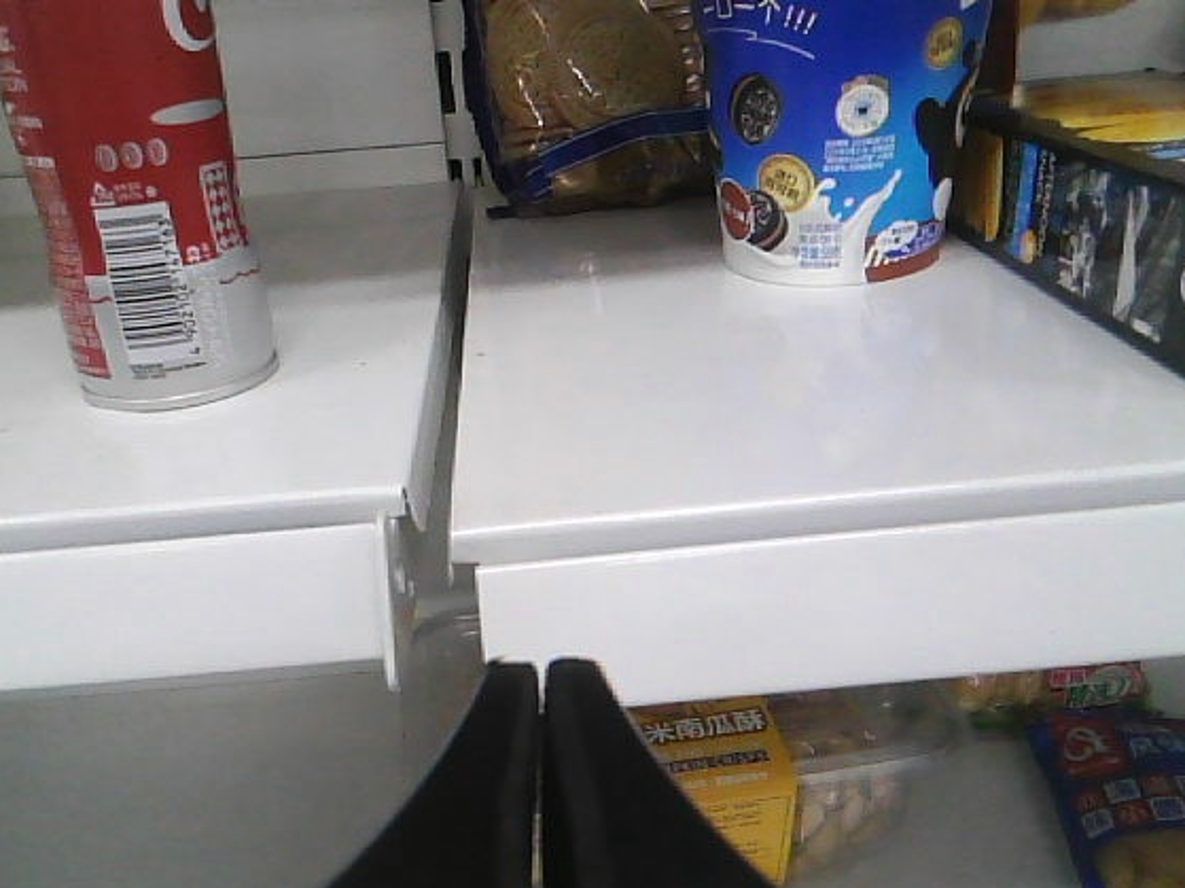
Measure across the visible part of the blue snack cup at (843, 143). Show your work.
Actual size ≈ 7.0 cm
Opposite edges: (713, 143), (959, 143)
Size in the image = 959 - 713 = 246 px
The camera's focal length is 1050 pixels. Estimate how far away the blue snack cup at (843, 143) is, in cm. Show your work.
Distance = focal length × actual size / size in the image = 1050 × 7.0 / 246 = 29.9 cm
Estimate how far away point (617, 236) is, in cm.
39.5
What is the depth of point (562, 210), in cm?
43.2
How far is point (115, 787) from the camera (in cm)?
59.0
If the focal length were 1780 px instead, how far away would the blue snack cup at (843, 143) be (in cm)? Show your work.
Distance = focal length × actual size / size in the image = 1780 × 7.0 / 246 = 50.7 cm
